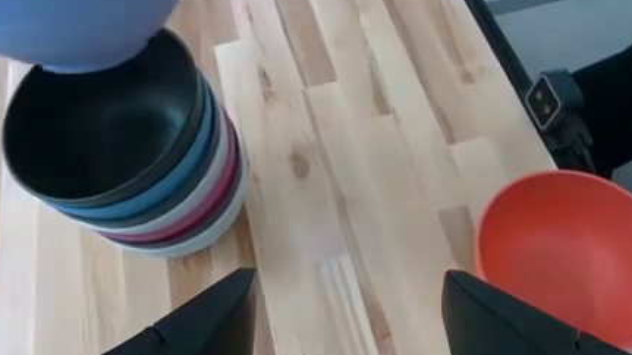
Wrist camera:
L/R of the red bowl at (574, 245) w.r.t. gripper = right
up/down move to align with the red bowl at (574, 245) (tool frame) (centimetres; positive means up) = -12.1
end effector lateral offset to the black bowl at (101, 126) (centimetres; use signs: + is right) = -18.3
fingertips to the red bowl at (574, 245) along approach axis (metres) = 0.300
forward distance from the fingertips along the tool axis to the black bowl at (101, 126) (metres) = 0.285
